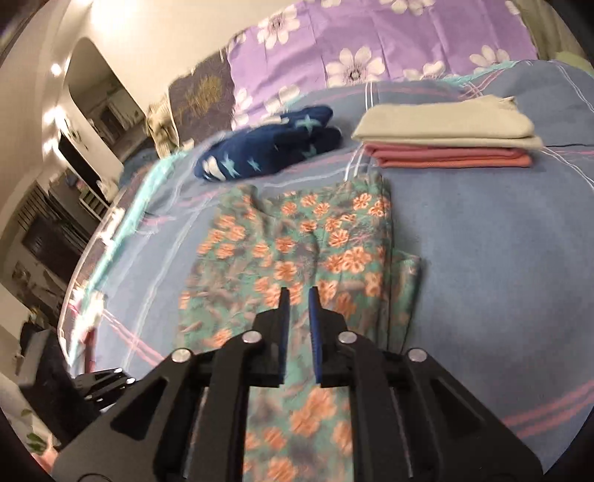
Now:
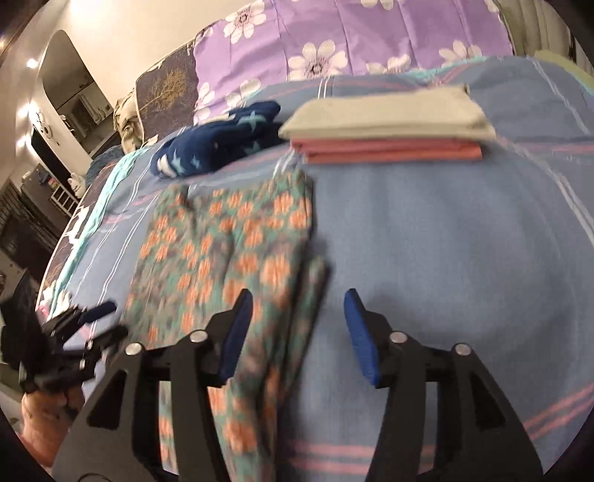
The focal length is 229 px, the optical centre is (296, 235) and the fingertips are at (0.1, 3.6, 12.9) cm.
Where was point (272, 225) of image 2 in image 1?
[355, 224]
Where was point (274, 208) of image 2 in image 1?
[353, 207]
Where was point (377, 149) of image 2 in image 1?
[442, 156]
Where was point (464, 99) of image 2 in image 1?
[513, 110]
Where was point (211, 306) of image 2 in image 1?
[304, 306]
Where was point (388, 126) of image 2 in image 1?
[454, 134]
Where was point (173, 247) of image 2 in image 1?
[241, 246]
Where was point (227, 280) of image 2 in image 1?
[318, 280]
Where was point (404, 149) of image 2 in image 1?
[465, 156]
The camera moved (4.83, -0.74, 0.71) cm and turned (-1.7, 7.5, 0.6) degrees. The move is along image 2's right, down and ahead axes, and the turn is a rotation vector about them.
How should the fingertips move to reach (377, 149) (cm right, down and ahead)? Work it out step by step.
Same point in image 1: (442, 156)
Lens distortion: too large to triangulate
Depth by eye ≈ 20.1 cm
Right of the camera ≈ 7.8 cm
Down from the camera ≈ -8.3 cm
From the fingertips = (right, down, depth) − fingertips = (7.8, -8.3, 20.1) − (0.1, 3.6, 12.9) = (7.7, -11.9, 7.2) cm
Between the fingers? no
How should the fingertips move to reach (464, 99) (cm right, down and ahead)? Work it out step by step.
Same point in image 1: (513, 110)
Lens distortion: too large to triangulate
Depth by eye ≈ 15.2 cm
Right of the camera ≈ 17.0 cm
Down from the camera ≈ -13.8 cm
From the fingertips = (right, down, depth) − fingertips = (17.0, -13.8, 15.2) − (0.1, 3.6, 12.9) = (16.9, -17.4, 2.3) cm
Between the fingers? no
